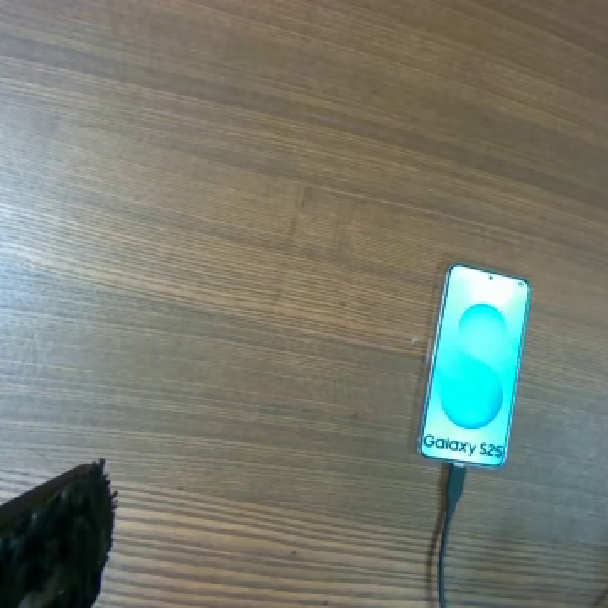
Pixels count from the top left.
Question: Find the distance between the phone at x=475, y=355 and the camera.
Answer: About 41.5 cm.

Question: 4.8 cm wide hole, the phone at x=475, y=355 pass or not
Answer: No.

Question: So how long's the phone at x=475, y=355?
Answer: About 14.5 cm.

